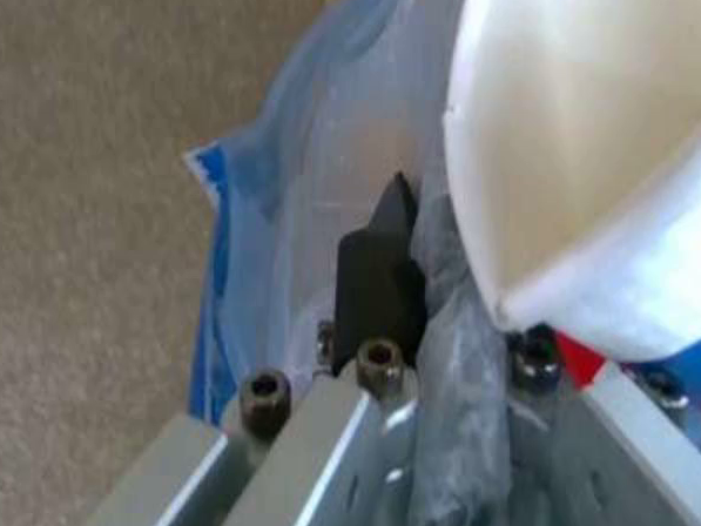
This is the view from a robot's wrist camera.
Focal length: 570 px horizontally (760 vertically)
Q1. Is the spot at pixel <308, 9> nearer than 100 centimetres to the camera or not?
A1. yes

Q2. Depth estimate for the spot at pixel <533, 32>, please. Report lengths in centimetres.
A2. I'd estimate 12.3 centimetres.

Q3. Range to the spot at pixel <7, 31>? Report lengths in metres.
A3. Roughly 0.454 metres.

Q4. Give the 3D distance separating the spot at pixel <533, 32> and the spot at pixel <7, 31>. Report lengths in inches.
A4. Just about 18.4 inches.

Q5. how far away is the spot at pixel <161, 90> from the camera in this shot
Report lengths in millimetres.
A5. Roughly 474 millimetres.

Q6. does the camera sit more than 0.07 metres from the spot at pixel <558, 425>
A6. yes

